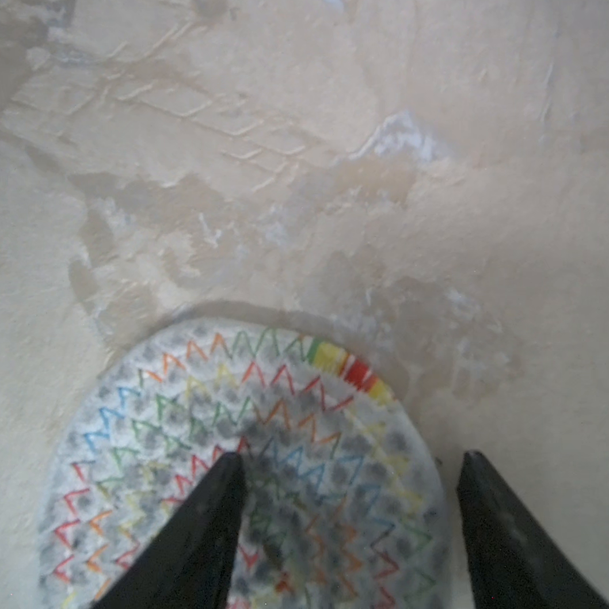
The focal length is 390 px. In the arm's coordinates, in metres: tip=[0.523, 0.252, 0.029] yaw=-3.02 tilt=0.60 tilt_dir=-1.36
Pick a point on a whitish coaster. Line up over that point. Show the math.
Whitish coaster: at (199, 408)
Spot straight below the gripper: (349, 480)
Gap right in the image ≈ -0.038 m
Gap up in the image ≈ 0.015 m
Image right, in the arm's axes = (cos(yaw), sin(yaw)) = (cos(-3.02), sin(-3.02)) = (-0.993, -0.121)
Image up, in the arm's axes = (-sin(yaw), cos(yaw)) = (0.121, -0.993)
Move = gap right × image right + gap up × image up = -0.038 × (-0.993, -0.121) + 0.015 × (0.121, -0.993) = (0.040, -0.010) m
Target = tip + move = (0.523, 0.252) + (0.040, -0.010) = (0.563, 0.242) m
Distance to move = √(0.040² + (-0.010)²) = 0.041 m
Already lined up (within 0.02 m)? 0.041 ≥ 0.02, so no
